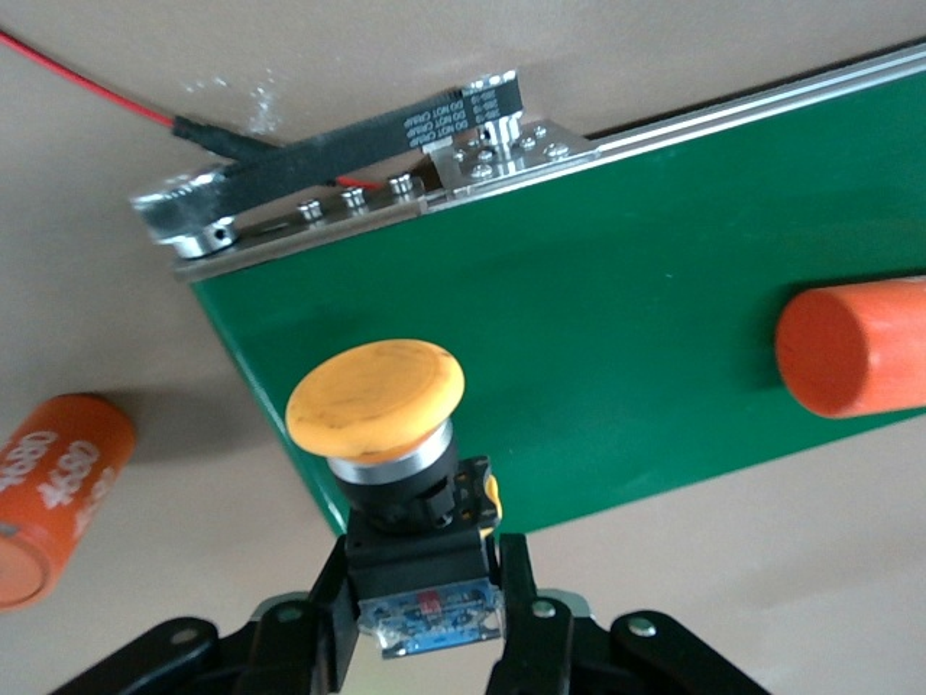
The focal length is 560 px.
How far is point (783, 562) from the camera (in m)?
0.410
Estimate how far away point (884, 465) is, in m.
0.372
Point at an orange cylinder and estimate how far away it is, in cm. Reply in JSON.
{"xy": [850, 340], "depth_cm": 18.6}
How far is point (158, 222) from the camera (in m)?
0.159
